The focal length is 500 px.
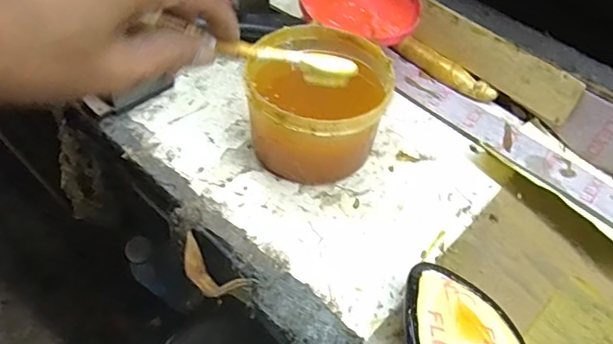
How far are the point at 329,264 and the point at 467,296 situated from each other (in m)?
0.105

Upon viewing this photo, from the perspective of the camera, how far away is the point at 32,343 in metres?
1.098

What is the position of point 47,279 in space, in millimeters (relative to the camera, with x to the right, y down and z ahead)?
(-582, 243, 1161)

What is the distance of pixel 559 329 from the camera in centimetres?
36.0

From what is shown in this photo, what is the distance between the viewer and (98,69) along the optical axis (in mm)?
237

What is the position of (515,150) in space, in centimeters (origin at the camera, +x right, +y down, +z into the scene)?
(19.8, -2.0, 46.5)

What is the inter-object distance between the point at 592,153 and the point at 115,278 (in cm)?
102.0

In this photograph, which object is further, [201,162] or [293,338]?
[201,162]

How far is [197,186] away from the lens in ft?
1.412

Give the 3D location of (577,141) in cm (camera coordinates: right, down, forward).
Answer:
(26.0, -2.9, 46.7)

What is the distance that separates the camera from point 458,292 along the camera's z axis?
1.153 feet

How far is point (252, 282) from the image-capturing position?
0.383 metres

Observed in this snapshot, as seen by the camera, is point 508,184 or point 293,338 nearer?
point 293,338

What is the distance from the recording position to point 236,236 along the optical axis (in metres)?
0.401

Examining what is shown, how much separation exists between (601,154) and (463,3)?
0.646ft

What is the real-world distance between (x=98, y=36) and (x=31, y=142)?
1008mm

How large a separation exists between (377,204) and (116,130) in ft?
0.809

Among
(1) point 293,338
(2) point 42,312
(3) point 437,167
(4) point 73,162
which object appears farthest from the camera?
(2) point 42,312

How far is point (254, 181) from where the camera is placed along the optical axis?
1.439 feet

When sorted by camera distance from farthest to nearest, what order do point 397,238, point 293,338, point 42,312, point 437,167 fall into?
point 42,312 > point 437,167 > point 397,238 > point 293,338

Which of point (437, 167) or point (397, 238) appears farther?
point (437, 167)

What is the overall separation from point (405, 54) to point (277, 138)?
213mm

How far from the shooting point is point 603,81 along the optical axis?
0.424 metres
